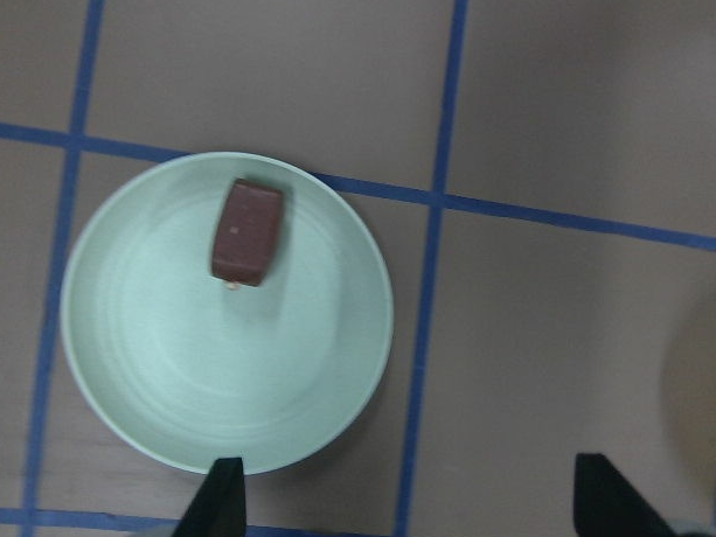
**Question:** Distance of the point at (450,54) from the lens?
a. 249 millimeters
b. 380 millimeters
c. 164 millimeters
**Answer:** b. 380 millimeters

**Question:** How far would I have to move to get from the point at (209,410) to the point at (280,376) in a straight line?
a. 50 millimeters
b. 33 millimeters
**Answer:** a. 50 millimeters

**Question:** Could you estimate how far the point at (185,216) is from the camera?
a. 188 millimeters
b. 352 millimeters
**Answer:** b. 352 millimeters

